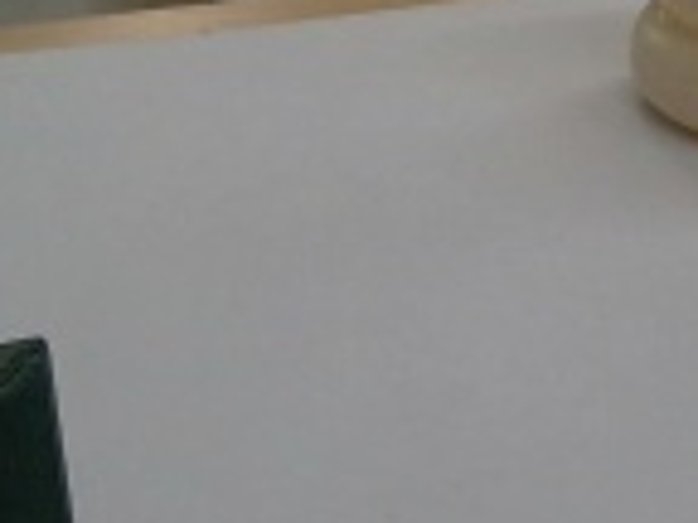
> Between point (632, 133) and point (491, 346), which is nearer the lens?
Point (491, 346).
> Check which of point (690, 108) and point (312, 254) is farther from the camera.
Point (690, 108).
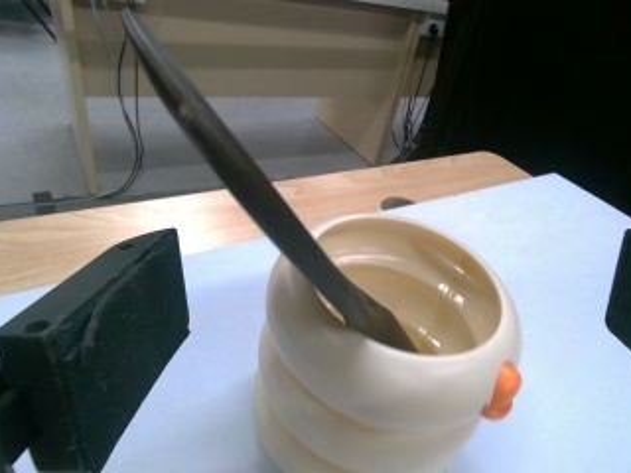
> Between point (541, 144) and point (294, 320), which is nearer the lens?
Point (294, 320).
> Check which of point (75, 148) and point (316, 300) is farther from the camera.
Point (75, 148).
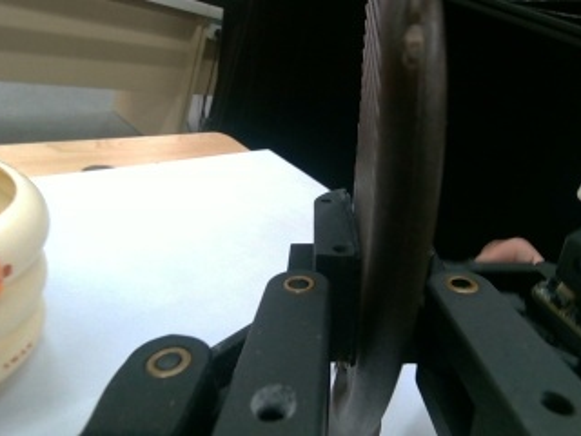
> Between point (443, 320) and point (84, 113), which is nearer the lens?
Point (443, 320).
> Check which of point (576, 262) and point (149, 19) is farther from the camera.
Point (149, 19).
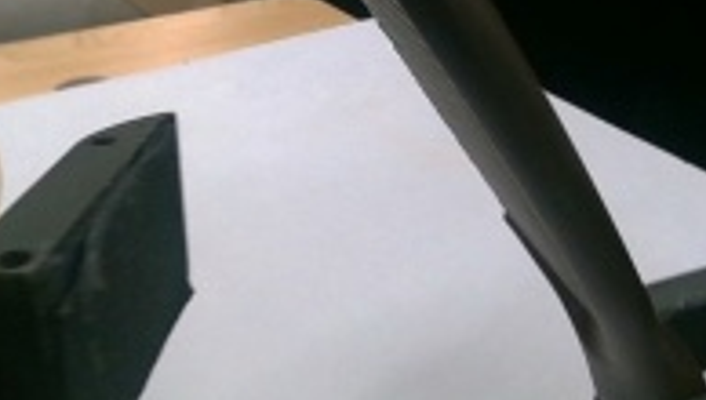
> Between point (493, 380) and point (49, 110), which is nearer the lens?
Point (493, 380).
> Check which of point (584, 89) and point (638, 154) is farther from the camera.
Point (584, 89).
